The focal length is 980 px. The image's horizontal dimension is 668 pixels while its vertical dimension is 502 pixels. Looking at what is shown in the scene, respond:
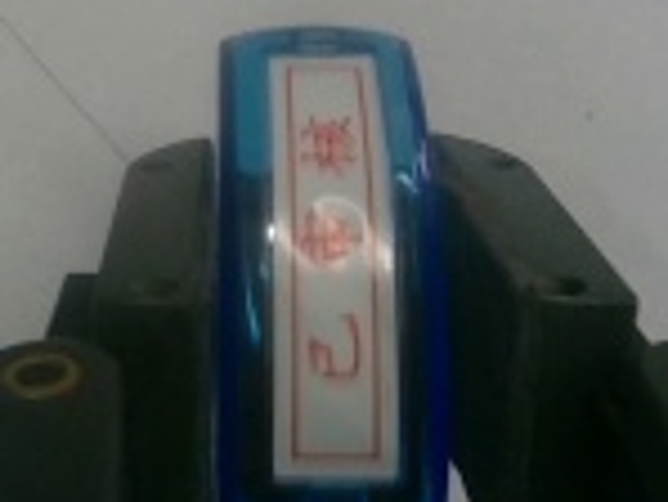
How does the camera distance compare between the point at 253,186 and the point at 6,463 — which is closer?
the point at 6,463

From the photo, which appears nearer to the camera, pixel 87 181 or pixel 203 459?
pixel 203 459

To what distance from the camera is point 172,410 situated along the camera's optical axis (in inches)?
2.99

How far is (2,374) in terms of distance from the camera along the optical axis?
6.9 cm

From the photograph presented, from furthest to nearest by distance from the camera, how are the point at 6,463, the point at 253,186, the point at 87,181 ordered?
1. the point at 87,181
2. the point at 253,186
3. the point at 6,463

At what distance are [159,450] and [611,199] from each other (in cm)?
9.7

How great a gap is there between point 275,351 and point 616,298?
0.027 meters

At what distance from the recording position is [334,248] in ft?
0.274

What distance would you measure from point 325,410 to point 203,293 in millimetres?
15

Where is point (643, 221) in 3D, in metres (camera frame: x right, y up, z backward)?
(0.046, 0.005, -0.153)

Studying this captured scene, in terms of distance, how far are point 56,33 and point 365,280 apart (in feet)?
0.298

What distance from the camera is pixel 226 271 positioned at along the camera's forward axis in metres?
0.084

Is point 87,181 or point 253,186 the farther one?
point 87,181

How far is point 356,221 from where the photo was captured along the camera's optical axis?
0.276 ft

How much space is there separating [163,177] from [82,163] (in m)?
0.053

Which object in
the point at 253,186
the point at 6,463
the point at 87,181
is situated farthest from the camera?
the point at 87,181

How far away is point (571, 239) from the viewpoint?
8.4 centimetres

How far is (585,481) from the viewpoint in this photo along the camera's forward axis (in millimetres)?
80

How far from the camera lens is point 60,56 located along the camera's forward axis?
0.150m

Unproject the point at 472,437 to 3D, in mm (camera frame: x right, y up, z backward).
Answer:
(11, -16, -86)

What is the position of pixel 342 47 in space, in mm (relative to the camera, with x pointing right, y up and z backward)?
(1, 19, -91)

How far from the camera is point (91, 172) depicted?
0.145 metres
